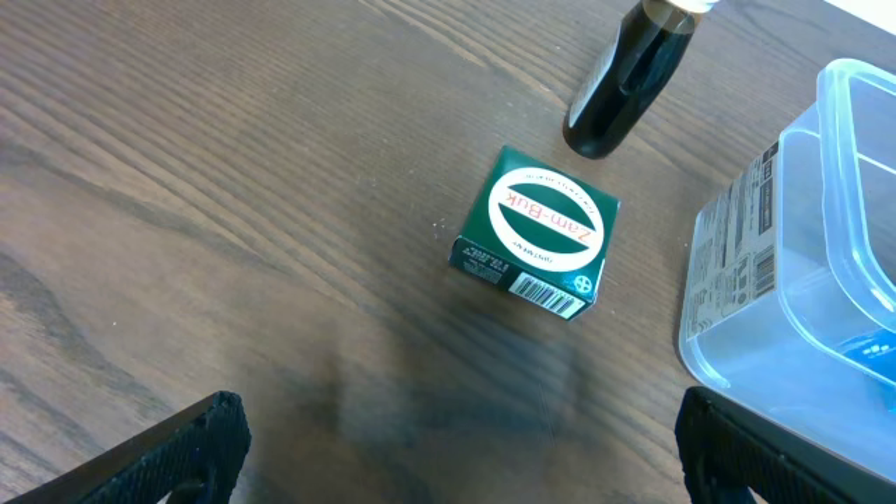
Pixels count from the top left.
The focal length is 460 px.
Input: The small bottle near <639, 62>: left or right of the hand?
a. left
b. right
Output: b
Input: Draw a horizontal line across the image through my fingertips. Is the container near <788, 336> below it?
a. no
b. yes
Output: a
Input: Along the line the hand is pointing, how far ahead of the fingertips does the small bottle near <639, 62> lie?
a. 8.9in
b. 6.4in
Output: b
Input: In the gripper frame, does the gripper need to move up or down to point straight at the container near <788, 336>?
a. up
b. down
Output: b
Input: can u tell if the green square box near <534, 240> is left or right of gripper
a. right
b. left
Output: a
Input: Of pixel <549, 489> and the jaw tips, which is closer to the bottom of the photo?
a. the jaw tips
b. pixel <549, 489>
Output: b
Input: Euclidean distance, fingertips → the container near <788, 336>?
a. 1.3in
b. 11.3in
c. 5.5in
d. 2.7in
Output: c
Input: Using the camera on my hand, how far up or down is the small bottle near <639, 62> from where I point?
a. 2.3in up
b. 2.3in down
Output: a
